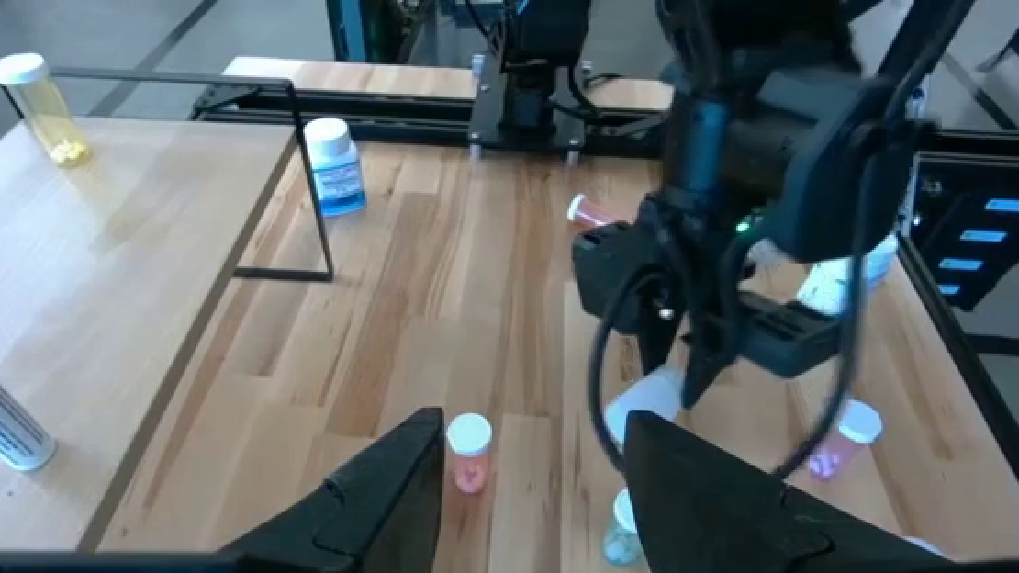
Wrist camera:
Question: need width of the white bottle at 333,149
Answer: 4.3 cm

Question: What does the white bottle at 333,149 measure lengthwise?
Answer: 8.7 cm

